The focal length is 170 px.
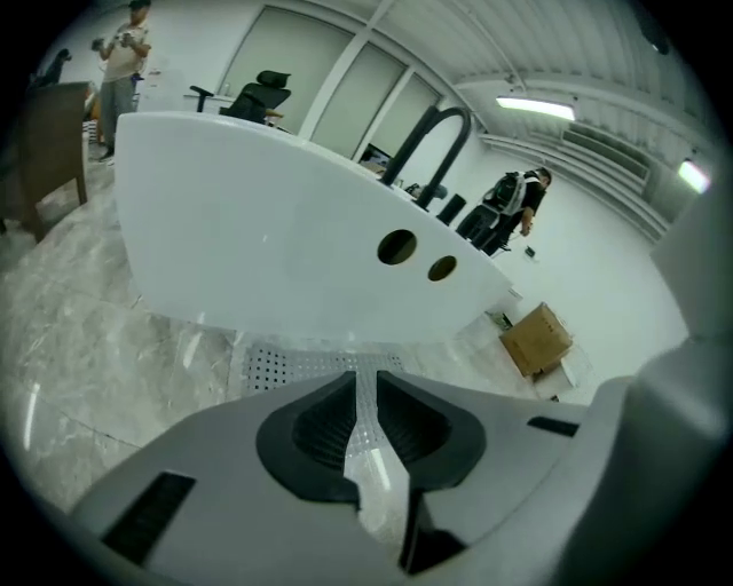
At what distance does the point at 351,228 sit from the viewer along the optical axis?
0.350 m

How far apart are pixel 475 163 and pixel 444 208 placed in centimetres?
404.8

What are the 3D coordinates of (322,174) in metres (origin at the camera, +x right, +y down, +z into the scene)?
(-0.074, -0.200, 0.260)

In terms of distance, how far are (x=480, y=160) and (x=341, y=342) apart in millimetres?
4414

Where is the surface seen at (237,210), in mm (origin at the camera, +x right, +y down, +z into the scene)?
(-233, -148, 258)

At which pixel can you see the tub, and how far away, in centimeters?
[263,253], 33.6 centimeters

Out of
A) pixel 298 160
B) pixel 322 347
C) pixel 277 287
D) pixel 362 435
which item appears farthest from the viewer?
pixel 322 347

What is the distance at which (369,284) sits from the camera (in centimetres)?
48.7

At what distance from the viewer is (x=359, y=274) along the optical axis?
44.9 centimetres

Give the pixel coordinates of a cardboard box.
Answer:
(536, 337)

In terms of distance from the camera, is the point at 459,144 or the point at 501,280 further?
the point at 501,280

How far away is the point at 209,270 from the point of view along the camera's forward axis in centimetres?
31.9

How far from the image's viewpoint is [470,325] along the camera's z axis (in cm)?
145.2

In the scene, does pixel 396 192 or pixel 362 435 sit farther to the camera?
pixel 362 435

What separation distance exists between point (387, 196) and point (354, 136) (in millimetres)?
3128

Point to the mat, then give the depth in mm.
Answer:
[285, 364], 506 mm

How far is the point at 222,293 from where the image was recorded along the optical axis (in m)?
0.375

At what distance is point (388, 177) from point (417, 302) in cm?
43.9

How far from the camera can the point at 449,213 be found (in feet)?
1.314

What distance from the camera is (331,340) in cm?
65.9
